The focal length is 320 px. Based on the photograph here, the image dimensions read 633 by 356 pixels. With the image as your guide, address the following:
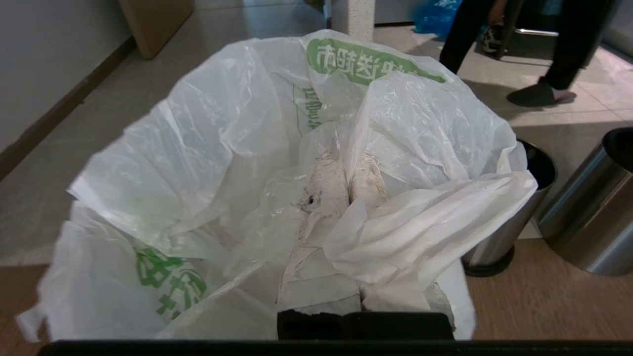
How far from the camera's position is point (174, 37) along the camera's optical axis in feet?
7.365

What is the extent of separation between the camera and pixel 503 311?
0.761 metres

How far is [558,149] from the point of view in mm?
1175

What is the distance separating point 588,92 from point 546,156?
3.657 ft

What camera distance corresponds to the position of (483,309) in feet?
2.510

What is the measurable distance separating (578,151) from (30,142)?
215.9 cm

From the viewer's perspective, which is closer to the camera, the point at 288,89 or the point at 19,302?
the point at 288,89

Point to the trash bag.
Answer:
(237, 148)

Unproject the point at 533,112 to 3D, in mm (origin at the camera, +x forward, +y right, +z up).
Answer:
(1353, 929, 291)

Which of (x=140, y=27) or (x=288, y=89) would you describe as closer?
(x=288, y=89)

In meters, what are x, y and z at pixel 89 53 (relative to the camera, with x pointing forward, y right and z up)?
(1.707, -1.219, 0.682)

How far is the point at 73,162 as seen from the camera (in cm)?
125.7

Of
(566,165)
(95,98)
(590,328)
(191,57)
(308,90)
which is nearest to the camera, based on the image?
(308,90)

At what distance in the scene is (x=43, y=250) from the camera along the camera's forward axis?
955mm

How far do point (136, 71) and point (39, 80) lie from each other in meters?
0.530

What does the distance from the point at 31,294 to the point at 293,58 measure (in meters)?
1.056

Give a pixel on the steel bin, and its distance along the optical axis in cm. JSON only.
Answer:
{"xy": [499, 243], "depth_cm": 74.4}

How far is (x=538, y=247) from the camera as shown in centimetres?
88.1

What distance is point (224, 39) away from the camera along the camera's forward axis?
7.068 ft
